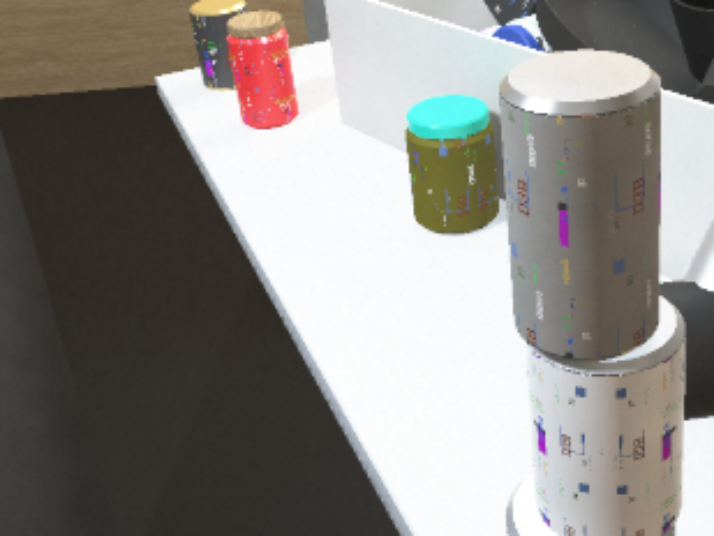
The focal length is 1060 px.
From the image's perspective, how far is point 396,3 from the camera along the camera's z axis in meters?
1.249

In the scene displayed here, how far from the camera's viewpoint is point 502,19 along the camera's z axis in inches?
45.29

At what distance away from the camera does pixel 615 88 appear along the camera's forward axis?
40.1 cm

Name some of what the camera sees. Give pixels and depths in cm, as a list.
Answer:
- can (213, 38): 137.7 cm
- pan (613, 1): 112.5 cm

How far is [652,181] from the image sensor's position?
1.380 ft

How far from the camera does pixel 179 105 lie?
54.76 inches

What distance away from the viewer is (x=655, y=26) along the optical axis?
112.2cm

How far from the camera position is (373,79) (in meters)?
1.176

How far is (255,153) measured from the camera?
1.227 m
